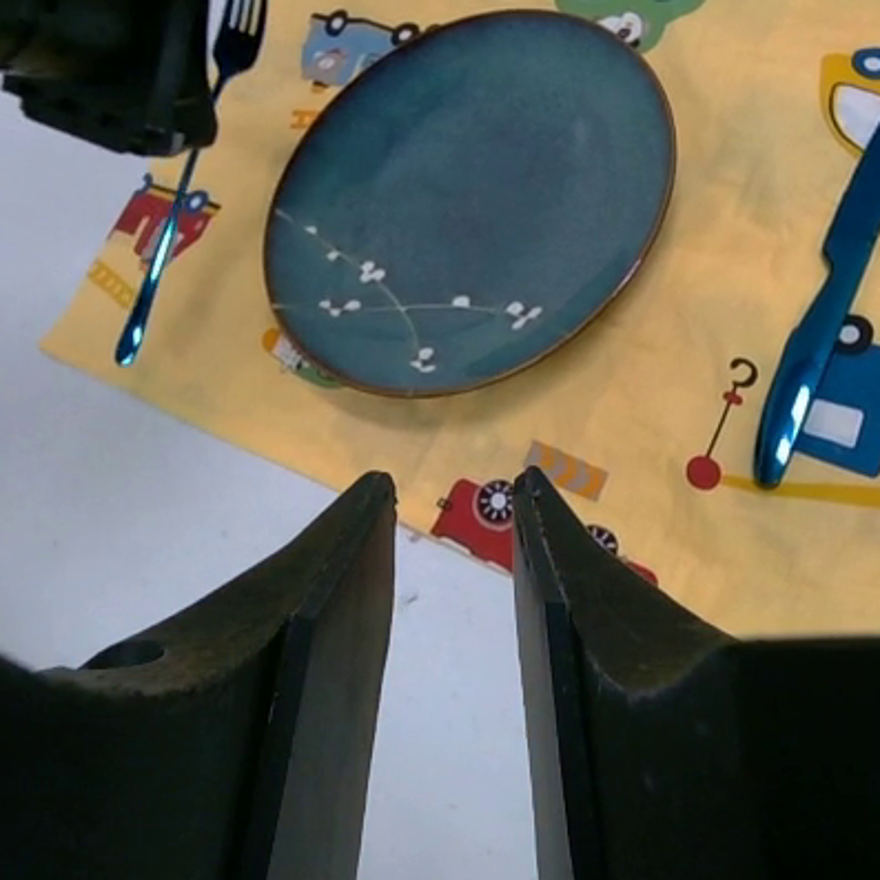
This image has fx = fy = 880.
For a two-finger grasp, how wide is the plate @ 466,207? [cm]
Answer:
20.8 centimetres
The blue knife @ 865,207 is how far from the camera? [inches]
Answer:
14.1 inches
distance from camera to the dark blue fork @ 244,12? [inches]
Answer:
16.8 inches
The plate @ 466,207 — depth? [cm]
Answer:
43.6 centimetres
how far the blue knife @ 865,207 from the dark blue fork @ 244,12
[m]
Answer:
0.303 metres
